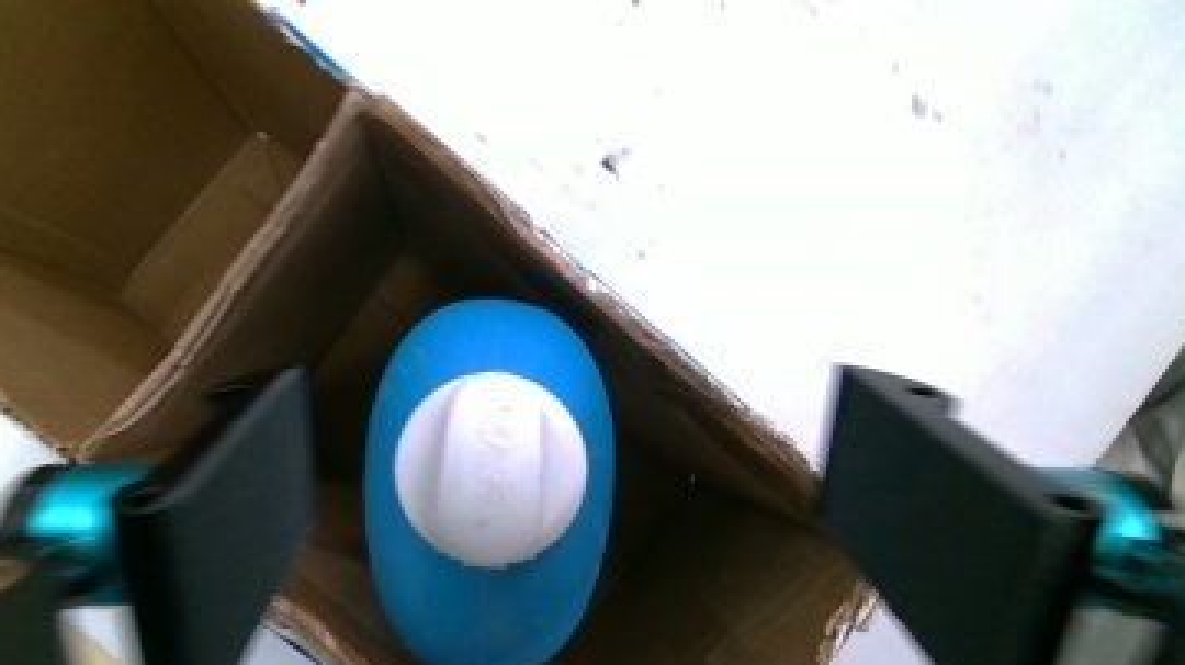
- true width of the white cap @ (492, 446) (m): 0.03
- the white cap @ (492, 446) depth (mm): 113
